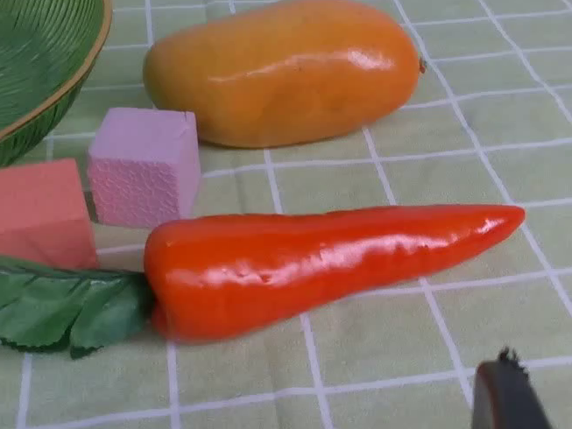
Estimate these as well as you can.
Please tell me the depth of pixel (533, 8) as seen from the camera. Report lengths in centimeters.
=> 46.8 cm
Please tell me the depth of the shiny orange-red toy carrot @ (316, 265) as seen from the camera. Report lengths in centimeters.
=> 27.6 cm
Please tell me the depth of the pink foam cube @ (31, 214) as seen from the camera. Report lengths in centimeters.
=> 28.2 cm
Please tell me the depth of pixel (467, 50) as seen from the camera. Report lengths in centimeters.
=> 43.4 cm
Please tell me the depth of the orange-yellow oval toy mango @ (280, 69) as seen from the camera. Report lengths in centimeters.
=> 33.8 cm
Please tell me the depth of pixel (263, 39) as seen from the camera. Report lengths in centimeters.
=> 34.3 cm
